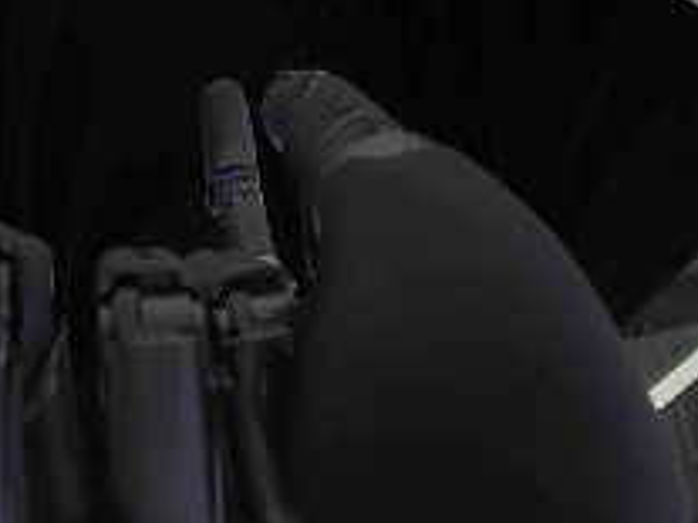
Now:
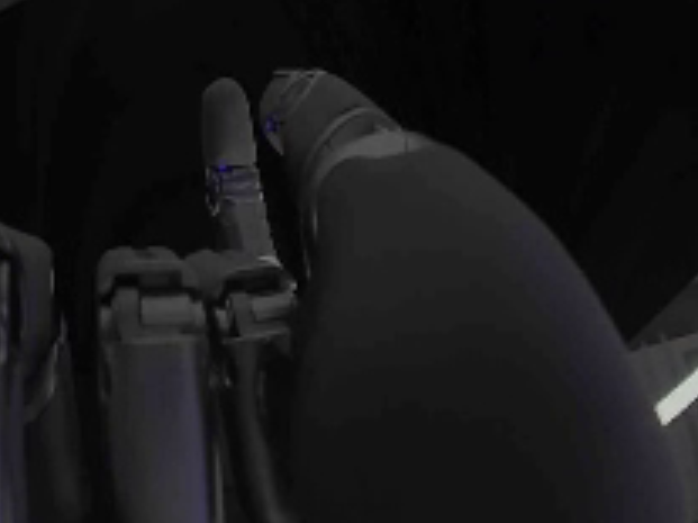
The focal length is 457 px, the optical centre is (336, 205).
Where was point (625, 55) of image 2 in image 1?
[617, 45]
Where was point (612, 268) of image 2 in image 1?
[599, 258]
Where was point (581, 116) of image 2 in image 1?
[572, 104]
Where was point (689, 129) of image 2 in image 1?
[680, 122]
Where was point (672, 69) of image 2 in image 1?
[664, 61]
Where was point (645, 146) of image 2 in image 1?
[635, 137]
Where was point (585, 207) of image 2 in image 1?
[573, 196]
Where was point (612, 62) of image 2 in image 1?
[603, 51]
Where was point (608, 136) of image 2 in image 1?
[598, 126]
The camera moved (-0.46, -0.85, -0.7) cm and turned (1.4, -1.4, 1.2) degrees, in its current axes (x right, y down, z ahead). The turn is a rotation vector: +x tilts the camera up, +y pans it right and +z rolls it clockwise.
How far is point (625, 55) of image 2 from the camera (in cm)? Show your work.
Same point in image 1: (617, 45)
Lens distortion: too large to triangulate
Estimated depth: about 91.7 cm
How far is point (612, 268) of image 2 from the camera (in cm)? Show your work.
Same point in image 1: (599, 258)
Lens distortion: too large to triangulate
Estimated depth: about 111.7 cm
